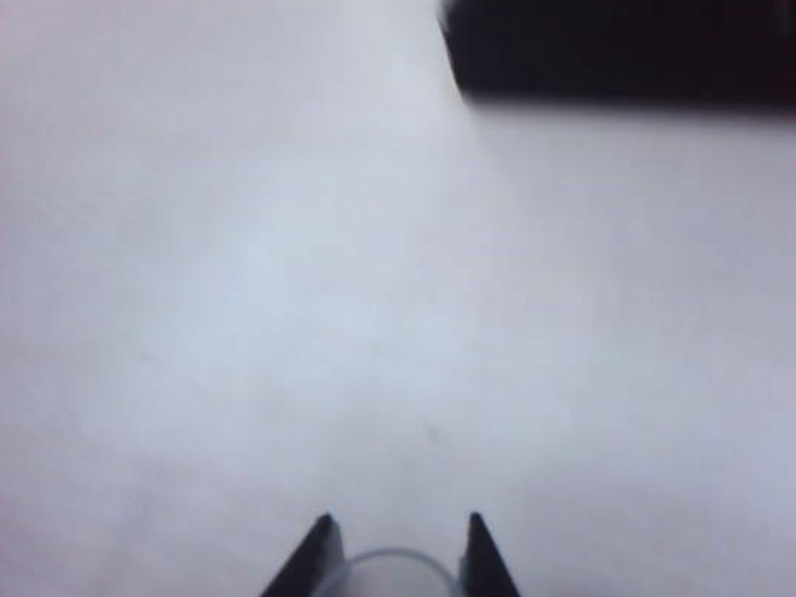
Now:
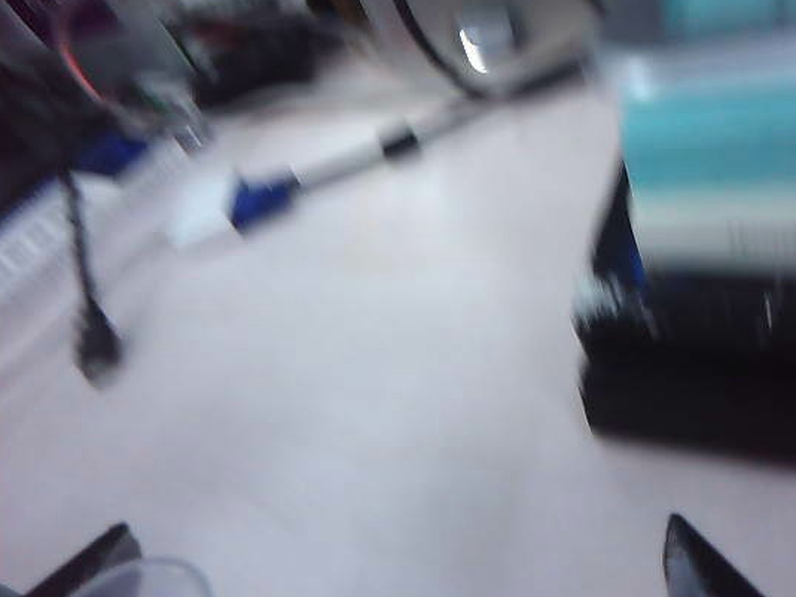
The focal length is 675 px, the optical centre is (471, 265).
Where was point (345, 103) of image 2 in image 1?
out of view
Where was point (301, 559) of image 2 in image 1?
[87, 278]
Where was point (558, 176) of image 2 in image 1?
out of view
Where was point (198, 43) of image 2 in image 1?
out of view
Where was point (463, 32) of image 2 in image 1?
out of view
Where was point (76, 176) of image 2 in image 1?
out of view
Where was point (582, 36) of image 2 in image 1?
out of view
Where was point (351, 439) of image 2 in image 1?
[158, 140]
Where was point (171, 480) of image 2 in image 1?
out of view
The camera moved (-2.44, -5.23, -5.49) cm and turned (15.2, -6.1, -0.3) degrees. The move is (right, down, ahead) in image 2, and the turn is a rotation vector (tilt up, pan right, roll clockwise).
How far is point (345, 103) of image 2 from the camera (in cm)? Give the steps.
Same point in image 1: out of view, so can't triangulate
Depth by eye ~ 48.6 cm
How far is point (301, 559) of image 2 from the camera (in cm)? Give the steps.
Same point in image 1: (87, 278)
Lens distortion: small
Without the rotation = (87, 278) rotated by (-15.2, 6.1, 0.3) degrees = (164, 455)
Disparity in x = 164 - 301 = -137 px
Pixels from centre = 164 - 471 = -307 px
Depth = (focal length * move right - pixels from centre * move ahead) / disparity = (675 * (-2.44) - (-307) * (-5.49)) / (-137) = (-1647 - 1685.43) / (-137) = -3332.43 / (-137) = 24.3 cm
